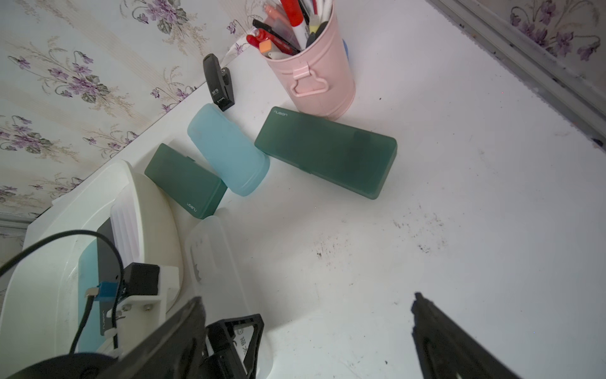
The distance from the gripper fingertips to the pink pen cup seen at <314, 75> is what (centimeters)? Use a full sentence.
The distance separating the pink pen cup seen at <314, 75> from the fingertips is 22.1 centimetres.
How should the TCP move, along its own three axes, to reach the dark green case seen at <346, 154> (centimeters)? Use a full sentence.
To touch the dark green case seen at <346, 154>, the robot must shift its gripper 5.0 centimetres to the right, 0.7 centimetres up and 18.8 centimetres forward.
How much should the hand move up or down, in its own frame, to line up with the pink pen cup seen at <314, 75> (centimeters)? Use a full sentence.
The up/down move of the end effector in its own frame that lines it up with the pink pen cup seen at <314, 75> is 8.7 centimetres up.
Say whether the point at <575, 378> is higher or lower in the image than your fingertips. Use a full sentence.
The point at <575, 378> is lower in the image.
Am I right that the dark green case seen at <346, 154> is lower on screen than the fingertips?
No.
